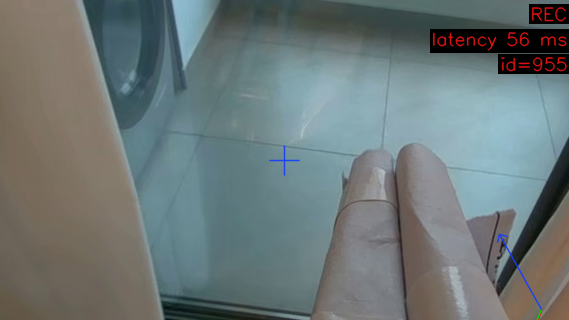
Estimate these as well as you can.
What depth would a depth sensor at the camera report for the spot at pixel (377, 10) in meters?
1.40m
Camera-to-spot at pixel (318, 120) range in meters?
1.52m
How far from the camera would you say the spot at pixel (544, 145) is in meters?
1.37m
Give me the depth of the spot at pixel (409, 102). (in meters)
1.53m
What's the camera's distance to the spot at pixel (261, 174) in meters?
1.37m
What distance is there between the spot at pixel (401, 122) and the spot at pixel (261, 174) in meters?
0.43m
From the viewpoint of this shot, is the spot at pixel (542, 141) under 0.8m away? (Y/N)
N
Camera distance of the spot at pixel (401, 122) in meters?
1.50m
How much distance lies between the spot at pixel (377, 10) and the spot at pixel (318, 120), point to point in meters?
0.34m
